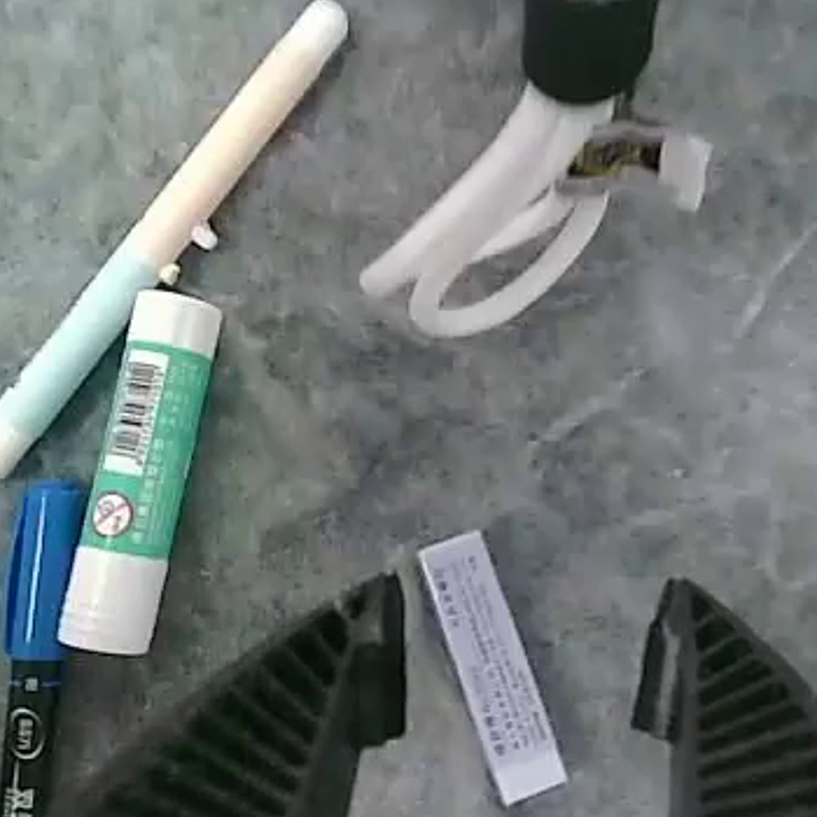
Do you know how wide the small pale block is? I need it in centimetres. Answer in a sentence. It's about 1.7 cm across.
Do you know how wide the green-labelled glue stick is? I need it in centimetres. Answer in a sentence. It's about 2.0 cm across.
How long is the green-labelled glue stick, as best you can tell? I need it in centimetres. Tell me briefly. Around 8.5 cm long.
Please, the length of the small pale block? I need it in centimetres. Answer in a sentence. I'd say 6.3 cm.
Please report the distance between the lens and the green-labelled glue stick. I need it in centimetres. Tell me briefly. Around 24.3 cm.
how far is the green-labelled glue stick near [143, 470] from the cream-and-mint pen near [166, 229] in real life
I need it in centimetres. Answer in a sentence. They're about 6.3 cm apart.
